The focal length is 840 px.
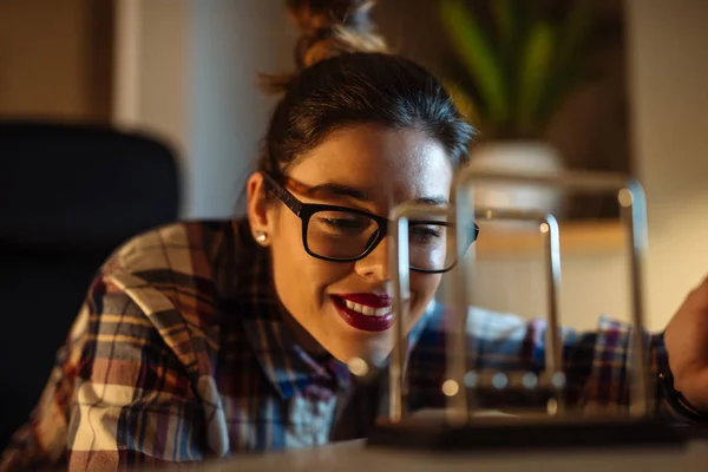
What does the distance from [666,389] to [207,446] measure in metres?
0.44

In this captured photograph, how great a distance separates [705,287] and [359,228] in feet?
0.93

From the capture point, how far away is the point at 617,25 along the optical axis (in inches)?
74.0

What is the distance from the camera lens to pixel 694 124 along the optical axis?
42.6 inches

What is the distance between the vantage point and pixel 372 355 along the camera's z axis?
78 centimetres

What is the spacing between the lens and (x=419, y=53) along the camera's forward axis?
44.1 inches

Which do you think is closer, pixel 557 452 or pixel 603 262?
pixel 557 452

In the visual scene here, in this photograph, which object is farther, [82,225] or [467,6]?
[467,6]

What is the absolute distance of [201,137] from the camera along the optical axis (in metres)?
1.88

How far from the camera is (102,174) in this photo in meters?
1.30

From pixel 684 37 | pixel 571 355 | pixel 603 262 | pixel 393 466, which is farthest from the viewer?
pixel 603 262

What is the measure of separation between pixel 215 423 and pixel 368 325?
20 centimetres

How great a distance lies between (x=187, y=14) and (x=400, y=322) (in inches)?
59.3

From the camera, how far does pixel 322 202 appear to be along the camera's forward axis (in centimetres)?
76

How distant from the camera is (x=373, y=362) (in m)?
0.80

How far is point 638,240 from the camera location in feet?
1.71

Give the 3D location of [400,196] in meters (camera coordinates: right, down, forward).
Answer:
(0.04, -0.03, 0.72)

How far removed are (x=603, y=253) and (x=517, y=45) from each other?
0.58 metres

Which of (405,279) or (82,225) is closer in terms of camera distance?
(405,279)

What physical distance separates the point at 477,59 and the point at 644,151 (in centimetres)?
49

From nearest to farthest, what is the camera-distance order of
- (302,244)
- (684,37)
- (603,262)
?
(302,244), (684,37), (603,262)

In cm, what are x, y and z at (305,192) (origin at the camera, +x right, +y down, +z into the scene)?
(-5, -4, 78)

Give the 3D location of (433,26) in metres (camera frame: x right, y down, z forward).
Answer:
(0.17, -0.46, 1.85)
